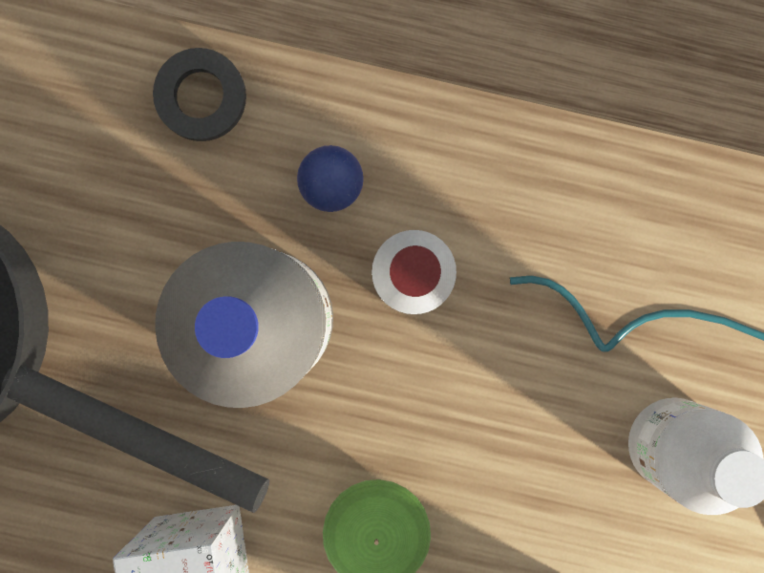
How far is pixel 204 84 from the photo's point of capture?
1.205m

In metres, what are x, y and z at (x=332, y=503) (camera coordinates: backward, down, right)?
(-1.167, 0.138, -0.031)

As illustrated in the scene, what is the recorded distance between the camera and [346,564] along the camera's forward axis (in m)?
1.149

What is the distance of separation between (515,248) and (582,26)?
27.40 inches

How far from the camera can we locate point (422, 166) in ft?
3.952

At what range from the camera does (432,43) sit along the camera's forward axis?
72.79 inches

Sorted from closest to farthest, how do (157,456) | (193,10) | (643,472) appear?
(157,456), (643,472), (193,10)

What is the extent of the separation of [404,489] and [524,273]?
16.3cm

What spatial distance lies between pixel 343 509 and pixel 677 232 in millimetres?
284

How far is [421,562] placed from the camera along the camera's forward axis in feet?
3.810

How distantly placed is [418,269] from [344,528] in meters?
0.184

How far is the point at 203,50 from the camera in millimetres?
1186

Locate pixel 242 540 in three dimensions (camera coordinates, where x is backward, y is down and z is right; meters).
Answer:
(-1.188, 0.164, -0.090)

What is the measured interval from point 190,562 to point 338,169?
11.12 inches

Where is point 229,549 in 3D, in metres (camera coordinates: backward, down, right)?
(-1.102, 0.158, -0.091)

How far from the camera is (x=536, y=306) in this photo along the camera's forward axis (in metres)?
1.204

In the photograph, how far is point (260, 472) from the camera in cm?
120.4

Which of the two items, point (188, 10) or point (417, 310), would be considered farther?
point (188, 10)

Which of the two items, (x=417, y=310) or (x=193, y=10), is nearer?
(x=417, y=310)

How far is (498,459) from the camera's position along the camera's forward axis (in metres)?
1.204

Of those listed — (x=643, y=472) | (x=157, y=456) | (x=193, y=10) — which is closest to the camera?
(x=157, y=456)

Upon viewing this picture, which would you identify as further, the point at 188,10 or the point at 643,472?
the point at 188,10

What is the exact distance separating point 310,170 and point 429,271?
0.452ft
